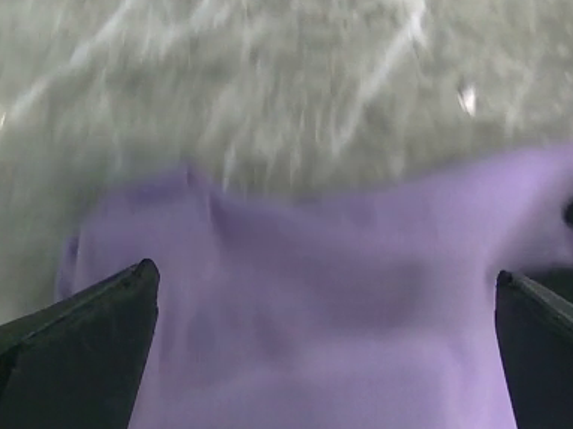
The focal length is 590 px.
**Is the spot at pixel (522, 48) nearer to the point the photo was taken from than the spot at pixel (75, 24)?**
nope

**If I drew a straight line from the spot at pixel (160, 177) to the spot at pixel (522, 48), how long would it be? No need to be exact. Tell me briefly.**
Approximately 175 mm.

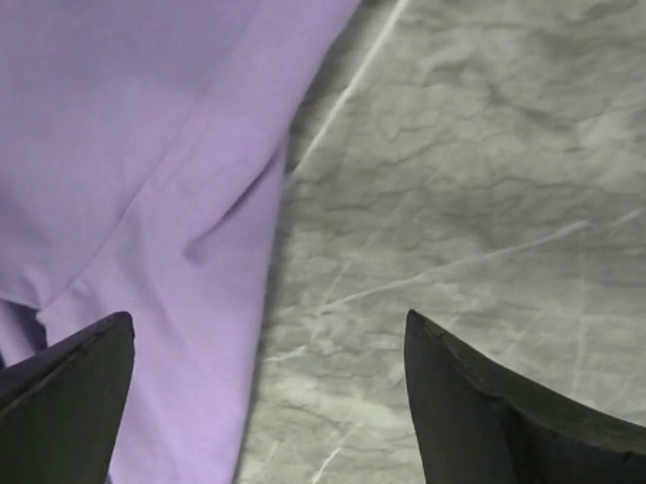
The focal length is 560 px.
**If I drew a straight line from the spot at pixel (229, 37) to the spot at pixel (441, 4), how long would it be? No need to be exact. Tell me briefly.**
Approximately 64 mm.

